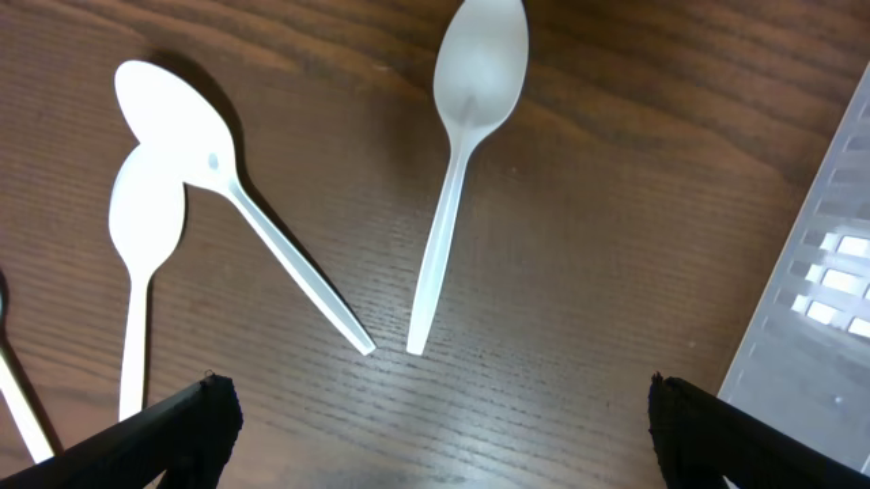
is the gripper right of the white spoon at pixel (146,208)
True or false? True.
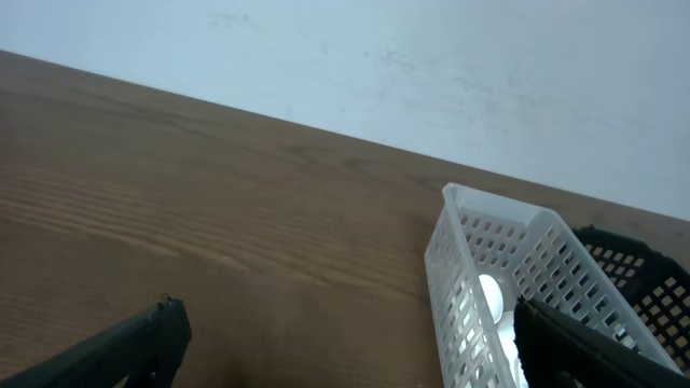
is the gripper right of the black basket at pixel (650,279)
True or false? False.
